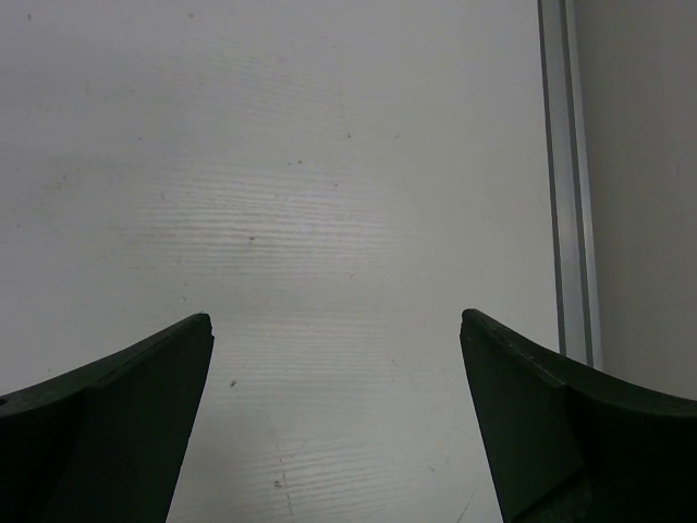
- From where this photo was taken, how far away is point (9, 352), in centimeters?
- Approximately 21.5 centimeters.
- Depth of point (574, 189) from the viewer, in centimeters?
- Roughly 37.7 centimeters.
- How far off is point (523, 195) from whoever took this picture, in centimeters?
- Around 34.0 centimeters.
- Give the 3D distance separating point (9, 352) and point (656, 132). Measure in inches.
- My estimate is 18.7 inches.
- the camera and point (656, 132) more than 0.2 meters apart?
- yes
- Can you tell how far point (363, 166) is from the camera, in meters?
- The depth is 0.297 meters.
